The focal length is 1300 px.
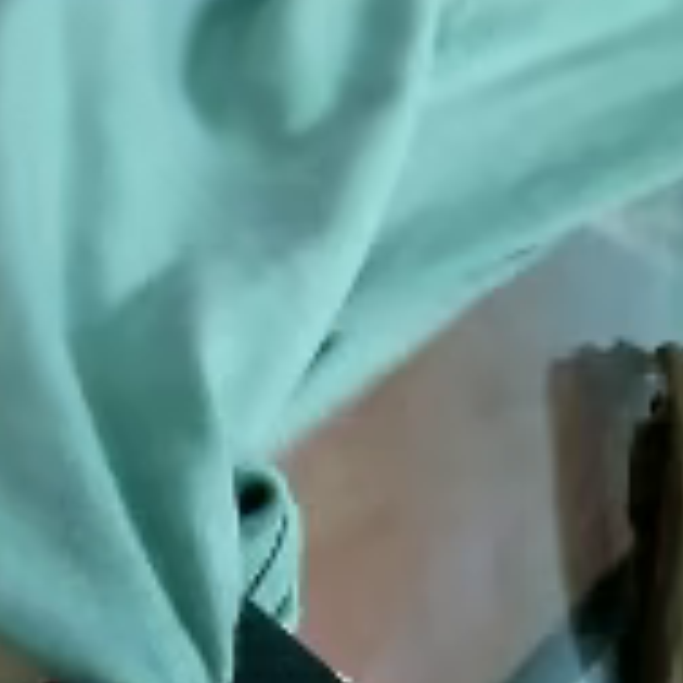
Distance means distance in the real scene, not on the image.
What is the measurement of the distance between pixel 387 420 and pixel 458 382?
0.089 m

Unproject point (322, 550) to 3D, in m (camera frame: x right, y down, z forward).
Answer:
(-0.009, 0.107, 0.666)

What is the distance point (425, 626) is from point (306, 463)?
0.171 metres

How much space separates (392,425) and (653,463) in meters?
0.376

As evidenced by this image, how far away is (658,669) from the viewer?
1.027 metres

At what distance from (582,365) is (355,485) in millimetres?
329

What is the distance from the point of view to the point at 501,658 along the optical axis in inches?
33.75

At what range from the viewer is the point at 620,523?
3.423 ft

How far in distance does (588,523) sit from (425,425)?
0.276 m

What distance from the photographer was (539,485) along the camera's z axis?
0.907 meters

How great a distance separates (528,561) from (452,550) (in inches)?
4.57

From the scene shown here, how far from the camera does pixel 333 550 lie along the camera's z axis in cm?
67.6

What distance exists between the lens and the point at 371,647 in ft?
2.337

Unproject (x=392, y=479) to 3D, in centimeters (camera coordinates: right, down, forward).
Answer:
(2.9, 7.7, 72.7)

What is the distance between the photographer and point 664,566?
1022 millimetres

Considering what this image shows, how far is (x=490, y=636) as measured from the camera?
0.842m

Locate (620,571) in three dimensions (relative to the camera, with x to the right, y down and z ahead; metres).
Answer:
(0.220, 0.183, 1.051)

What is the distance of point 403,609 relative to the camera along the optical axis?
743 millimetres
